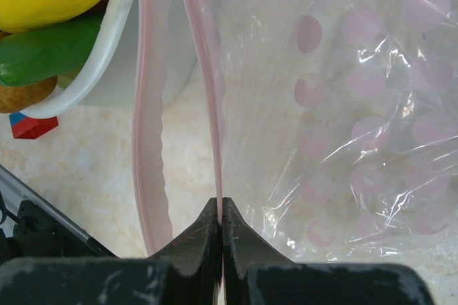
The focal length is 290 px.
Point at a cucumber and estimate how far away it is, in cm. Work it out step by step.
Location: (39, 53)
Opposite edges: (25, 32), (37, 82)
Size in the image = √((37 − 25)² + (82 − 32)²) = 51 px
Real size ≈ 3.2 cm
Distance from the camera = focal length × real size ÷ size in the image = 290 × 3.2 ÷ 51 = 18.2 cm
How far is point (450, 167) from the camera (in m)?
0.236
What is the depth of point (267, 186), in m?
0.303
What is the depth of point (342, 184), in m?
0.272
